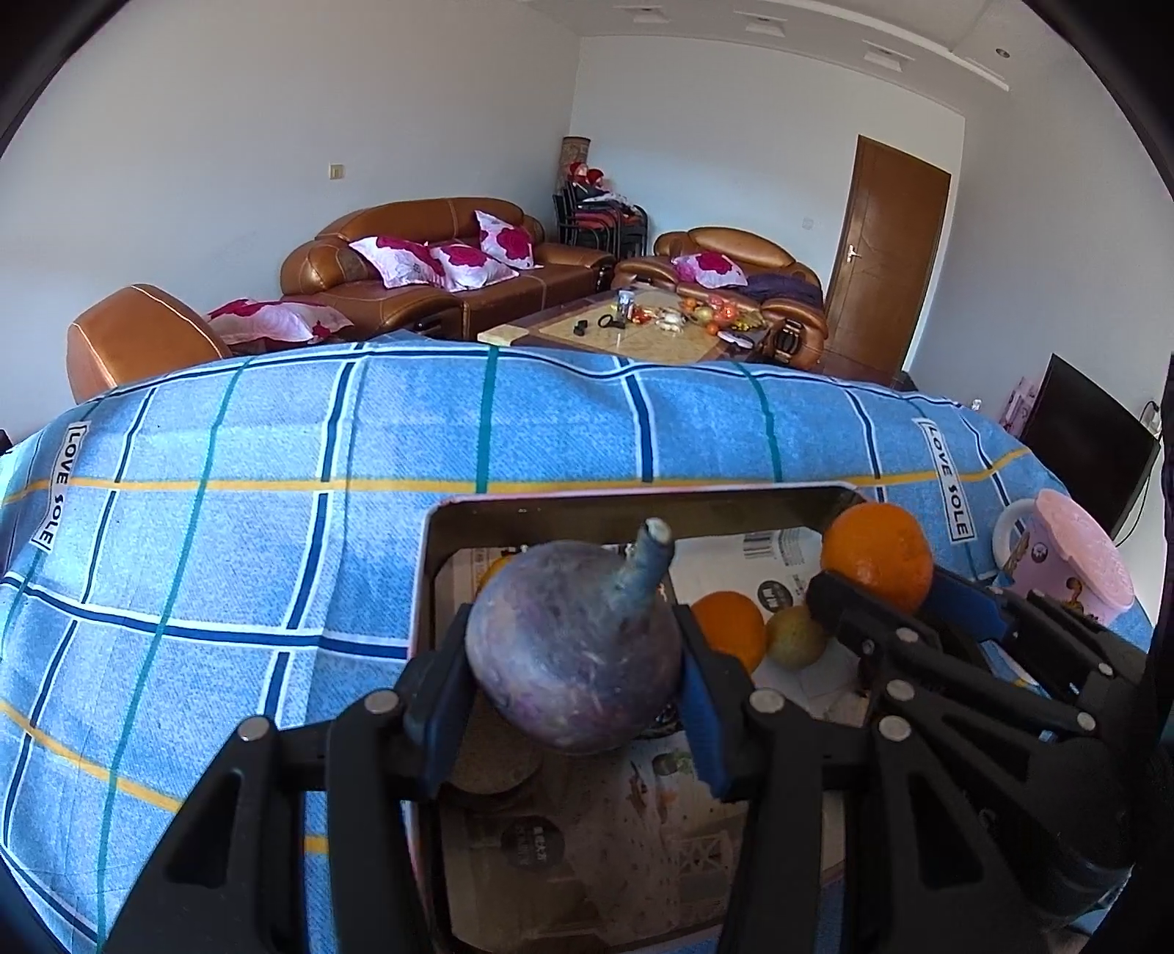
- Which of the two, the purple stemmed fruit near x=572, y=637 or the blue checked cloth near x=230, y=564, is further from the camera? Answer in a sentence.
- As for the purple stemmed fruit near x=572, y=637 and the blue checked cloth near x=230, y=564, the farther away is the blue checked cloth.
- is the purple stemmed fruit near x=572, y=637 thinner than 2.9in across
(Y/N)
- Y.
